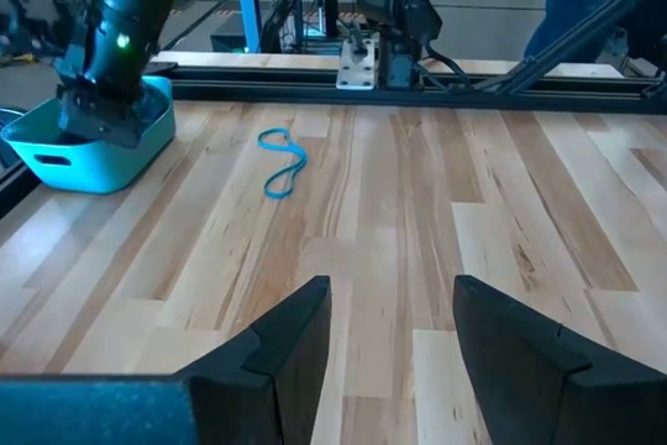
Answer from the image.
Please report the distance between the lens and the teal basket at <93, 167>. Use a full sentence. The distance from the camera to the teal basket at <93, 167> is 14.0 in.
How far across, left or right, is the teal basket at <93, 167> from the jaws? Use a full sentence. The lateral move that lines the hand up with the teal basket at <93, 167> is 9.9 in to the left.
